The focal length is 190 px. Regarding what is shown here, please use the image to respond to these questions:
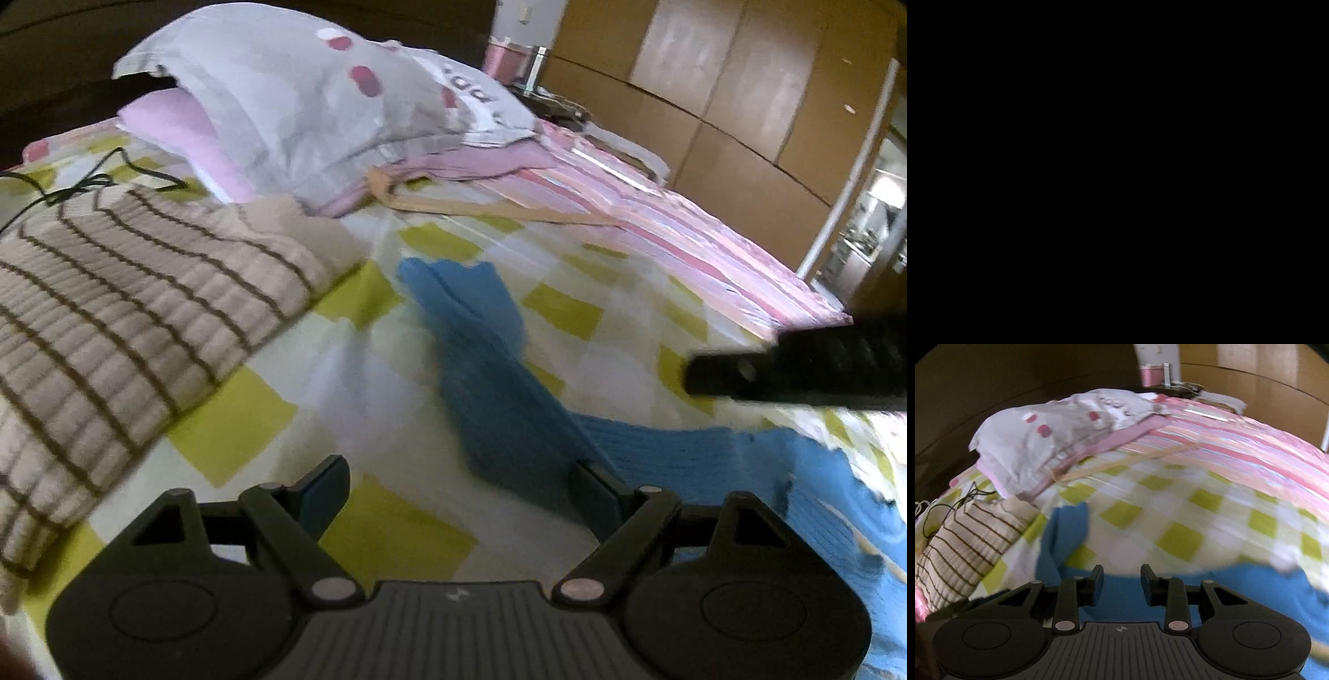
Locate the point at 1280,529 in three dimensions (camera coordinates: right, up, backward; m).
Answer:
(0.286, -0.012, -0.264)

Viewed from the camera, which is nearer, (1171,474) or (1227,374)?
(1171,474)

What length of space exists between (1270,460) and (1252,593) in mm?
492

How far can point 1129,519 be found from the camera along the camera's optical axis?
0.318m

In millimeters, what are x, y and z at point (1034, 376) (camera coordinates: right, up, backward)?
(-378, 636, -589)

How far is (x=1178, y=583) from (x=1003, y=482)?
1.406ft

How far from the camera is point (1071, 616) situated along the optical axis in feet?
0.201

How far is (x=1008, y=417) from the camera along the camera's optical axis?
40.2cm

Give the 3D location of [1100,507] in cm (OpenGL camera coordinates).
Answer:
(-4.0, 2.8, -34.8)

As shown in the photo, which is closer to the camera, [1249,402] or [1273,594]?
[1273,594]

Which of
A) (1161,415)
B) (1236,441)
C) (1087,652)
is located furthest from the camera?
(1161,415)

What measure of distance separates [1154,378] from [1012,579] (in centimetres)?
148.1

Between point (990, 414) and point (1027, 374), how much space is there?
23.7cm

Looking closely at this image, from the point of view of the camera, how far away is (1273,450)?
1.640 feet

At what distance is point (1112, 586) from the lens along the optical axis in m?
0.222

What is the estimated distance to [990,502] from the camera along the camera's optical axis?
1.216ft

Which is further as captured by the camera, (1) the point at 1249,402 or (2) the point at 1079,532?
(1) the point at 1249,402

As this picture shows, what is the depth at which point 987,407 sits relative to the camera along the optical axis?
503mm

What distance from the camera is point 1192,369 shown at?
151.9 centimetres

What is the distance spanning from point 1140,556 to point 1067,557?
0.104 meters

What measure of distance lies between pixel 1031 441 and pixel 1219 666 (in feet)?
1.617

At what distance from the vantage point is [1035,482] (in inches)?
15.41

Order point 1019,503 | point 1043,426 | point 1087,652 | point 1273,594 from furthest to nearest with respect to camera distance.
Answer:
point 1043,426 > point 1019,503 > point 1273,594 > point 1087,652
